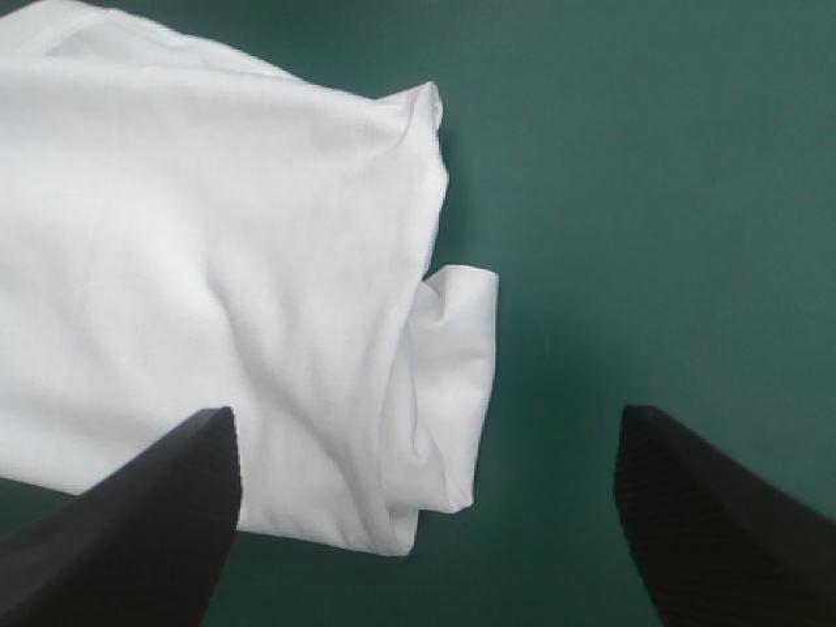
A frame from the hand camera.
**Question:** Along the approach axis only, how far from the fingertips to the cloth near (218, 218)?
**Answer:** approx. 0.179 m

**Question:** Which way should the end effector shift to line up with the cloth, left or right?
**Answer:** left

